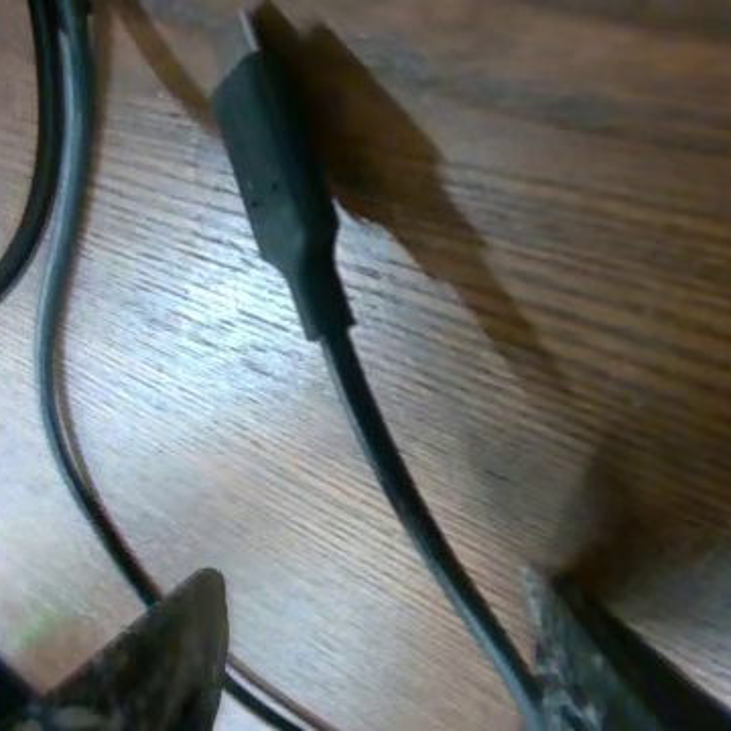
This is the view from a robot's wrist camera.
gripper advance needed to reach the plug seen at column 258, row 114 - 1.4 cm
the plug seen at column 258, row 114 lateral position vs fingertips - left: 1.6 cm
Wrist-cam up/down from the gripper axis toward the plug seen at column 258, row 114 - up
